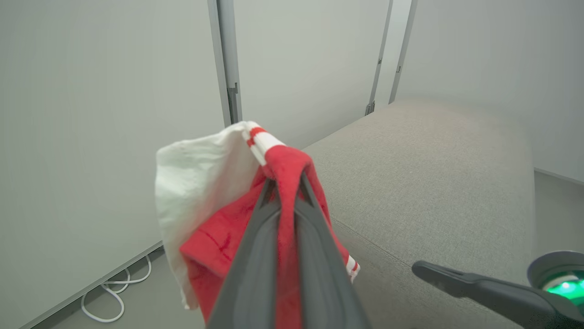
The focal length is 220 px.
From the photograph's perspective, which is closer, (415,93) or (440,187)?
(440,187)

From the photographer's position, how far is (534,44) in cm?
85.6

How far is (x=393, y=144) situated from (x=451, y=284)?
56.6 centimetres

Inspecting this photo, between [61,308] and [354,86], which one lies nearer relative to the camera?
[61,308]

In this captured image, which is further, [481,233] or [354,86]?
[354,86]

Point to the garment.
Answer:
(214, 237)

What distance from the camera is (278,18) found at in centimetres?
73.2

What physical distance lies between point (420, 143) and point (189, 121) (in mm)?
677

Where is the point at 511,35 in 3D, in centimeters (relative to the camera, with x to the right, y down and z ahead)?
(93.8, -52.9, 89.8)

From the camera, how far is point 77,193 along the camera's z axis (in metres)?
0.490

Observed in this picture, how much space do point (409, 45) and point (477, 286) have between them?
4.606 ft

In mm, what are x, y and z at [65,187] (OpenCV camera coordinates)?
(-503, 64, 468)

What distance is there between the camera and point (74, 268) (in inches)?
20.91

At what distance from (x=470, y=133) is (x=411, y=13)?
0.807 m

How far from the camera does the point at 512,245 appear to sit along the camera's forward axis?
14.26 inches

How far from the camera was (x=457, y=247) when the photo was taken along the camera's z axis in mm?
358

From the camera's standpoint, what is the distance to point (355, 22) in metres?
1.058

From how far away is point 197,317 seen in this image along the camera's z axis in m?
0.582
